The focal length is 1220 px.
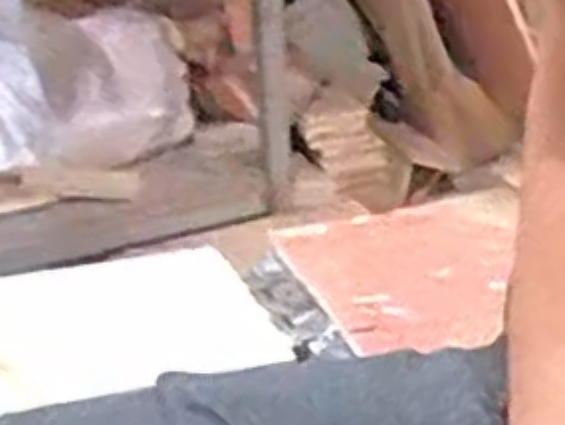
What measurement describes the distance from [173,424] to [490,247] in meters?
0.368

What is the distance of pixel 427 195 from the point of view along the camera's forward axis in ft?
5.210

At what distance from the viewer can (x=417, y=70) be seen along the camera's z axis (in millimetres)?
1584

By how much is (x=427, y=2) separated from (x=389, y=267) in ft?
2.724

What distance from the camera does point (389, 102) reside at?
64.41 inches

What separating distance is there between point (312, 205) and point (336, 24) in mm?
468

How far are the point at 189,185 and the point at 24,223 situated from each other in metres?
0.186

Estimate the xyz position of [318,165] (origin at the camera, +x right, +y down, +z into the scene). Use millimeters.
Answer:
(44, -56, 1482)

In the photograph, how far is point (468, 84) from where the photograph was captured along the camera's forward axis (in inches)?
63.58

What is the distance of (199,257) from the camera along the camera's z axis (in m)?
0.776

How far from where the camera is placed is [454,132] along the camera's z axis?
1619mm

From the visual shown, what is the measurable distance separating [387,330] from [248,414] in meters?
0.285

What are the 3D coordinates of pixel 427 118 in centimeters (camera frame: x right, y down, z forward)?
(18.9, -12.3, 160.1)

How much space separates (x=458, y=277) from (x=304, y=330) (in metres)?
0.101

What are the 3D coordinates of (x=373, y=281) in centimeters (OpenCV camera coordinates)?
(5.5, 4.1, 73.9)

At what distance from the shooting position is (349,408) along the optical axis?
0.427 metres

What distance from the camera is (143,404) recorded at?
0.438 m

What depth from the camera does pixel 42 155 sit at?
1.379 m
